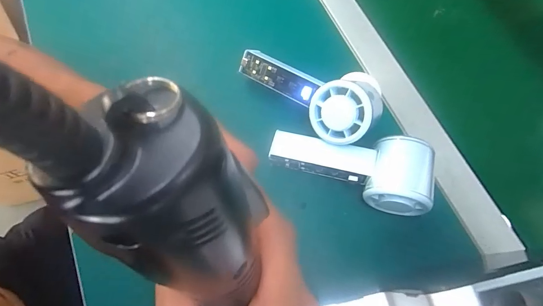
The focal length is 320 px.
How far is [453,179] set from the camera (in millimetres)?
331

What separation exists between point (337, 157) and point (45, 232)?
1.457 ft

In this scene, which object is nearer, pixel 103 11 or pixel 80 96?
pixel 80 96

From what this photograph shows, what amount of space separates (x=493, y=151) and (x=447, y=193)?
515 millimetres

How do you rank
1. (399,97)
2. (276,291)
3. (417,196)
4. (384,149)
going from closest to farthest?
(276,291), (417,196), (384,149), (399,97)

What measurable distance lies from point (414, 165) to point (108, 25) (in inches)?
37.64

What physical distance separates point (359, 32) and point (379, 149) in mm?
168

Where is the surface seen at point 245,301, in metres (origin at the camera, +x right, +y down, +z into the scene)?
(-0.013, 0.071, 0.155)

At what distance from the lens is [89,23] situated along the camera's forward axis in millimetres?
919

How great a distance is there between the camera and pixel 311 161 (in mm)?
306

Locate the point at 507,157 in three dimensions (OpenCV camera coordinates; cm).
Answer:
(50.2, 1.0, 69.1)

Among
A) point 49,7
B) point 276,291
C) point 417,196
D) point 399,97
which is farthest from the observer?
point 49,7

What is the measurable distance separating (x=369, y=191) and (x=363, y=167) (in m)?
0.02

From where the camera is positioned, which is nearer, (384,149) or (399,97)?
(384,149)

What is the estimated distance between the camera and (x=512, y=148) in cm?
68.5

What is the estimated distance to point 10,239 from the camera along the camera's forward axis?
46.1 cm

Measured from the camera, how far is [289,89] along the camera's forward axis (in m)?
0.33

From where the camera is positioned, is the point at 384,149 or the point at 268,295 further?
the point at 384,149

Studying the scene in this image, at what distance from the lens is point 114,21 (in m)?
0.93

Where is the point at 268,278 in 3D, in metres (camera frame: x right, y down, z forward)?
(-0.001, 0.059, 0.152)

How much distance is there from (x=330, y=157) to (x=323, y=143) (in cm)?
1.7

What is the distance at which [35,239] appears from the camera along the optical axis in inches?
18.44

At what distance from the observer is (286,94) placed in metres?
0.34
